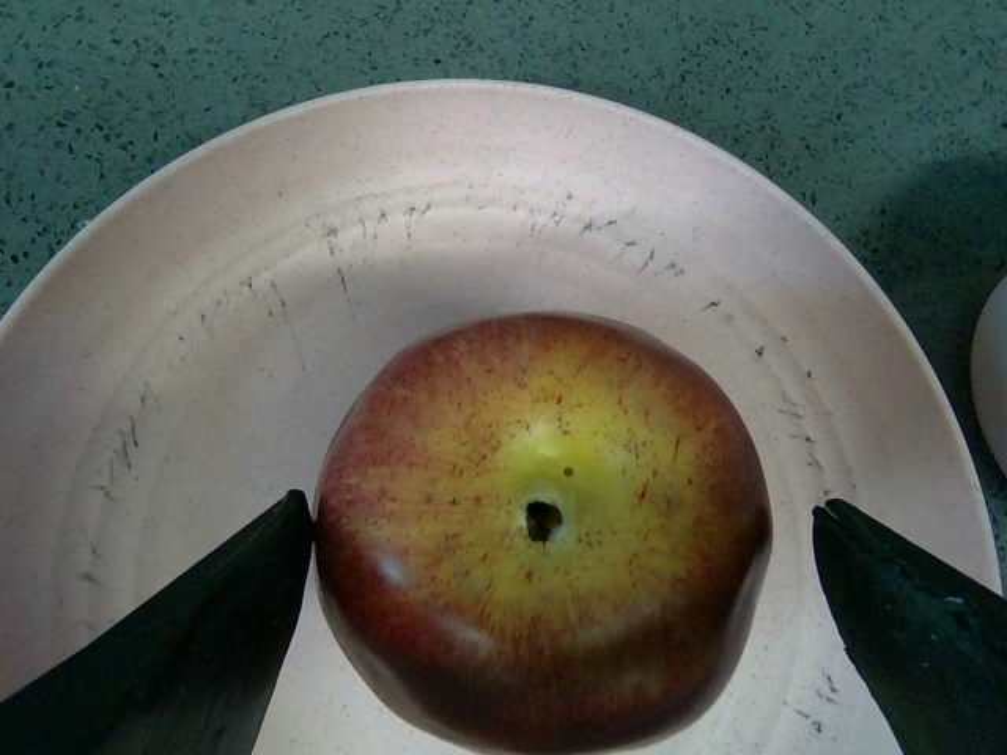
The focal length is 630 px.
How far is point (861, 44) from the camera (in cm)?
21.6
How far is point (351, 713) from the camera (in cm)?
13.9
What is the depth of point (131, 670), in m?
0.06
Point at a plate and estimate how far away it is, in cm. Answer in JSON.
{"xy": [186, 354], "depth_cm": 15.0}
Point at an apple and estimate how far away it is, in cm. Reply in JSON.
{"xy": [543, 502], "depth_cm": 8.6}
